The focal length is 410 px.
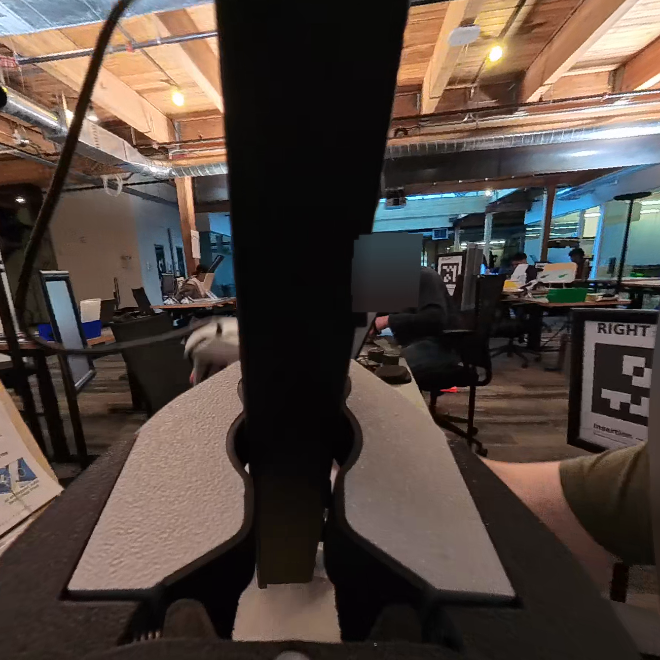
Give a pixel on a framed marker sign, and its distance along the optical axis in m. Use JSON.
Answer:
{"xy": [616, 379], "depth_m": 0.849}

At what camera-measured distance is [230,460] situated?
8.1 centimetres

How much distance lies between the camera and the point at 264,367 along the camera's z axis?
0.258ft

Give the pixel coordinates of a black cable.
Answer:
(84, 105)

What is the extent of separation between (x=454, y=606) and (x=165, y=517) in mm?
50

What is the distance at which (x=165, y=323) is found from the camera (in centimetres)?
179.9

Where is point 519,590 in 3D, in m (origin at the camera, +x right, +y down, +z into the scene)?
(0.029, 0.041, 0.060)

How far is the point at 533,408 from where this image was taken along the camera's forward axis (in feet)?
10.869

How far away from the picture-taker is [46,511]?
66 millimetres

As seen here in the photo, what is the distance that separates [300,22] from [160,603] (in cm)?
8.0

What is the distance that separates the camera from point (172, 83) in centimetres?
526.8

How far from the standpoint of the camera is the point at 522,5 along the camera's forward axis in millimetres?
4417

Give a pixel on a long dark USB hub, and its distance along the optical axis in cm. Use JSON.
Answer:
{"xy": [305, 169], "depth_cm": 6.2}

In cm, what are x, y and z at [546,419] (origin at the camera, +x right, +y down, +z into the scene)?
(158.3, 71.5, 307.7)

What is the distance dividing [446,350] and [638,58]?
18.194 feet

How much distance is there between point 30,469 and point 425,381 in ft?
7.038

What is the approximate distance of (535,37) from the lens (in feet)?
16.651
